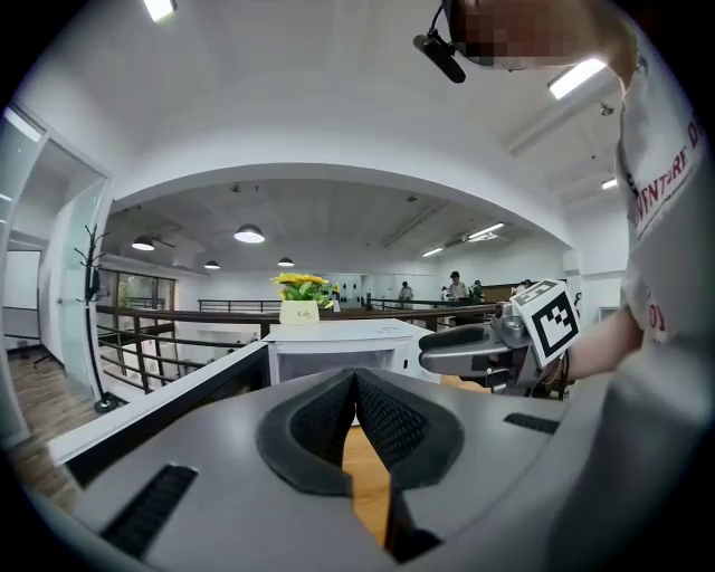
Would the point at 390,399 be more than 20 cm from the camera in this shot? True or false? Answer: False
